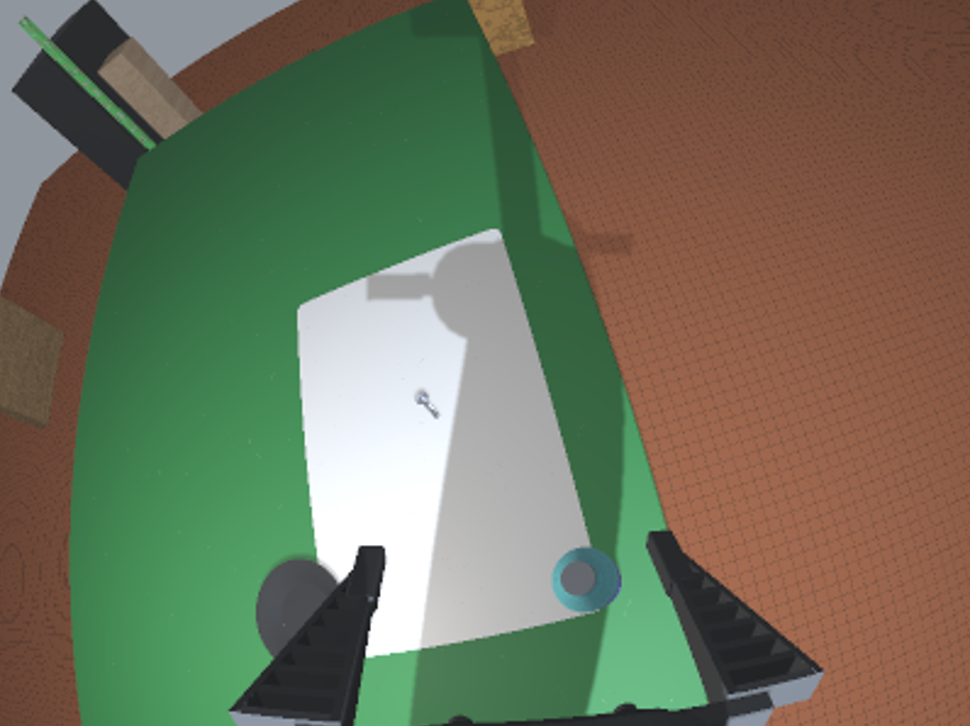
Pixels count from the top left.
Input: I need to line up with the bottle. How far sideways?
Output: 7.9 cm right
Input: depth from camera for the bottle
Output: 43.3 cm
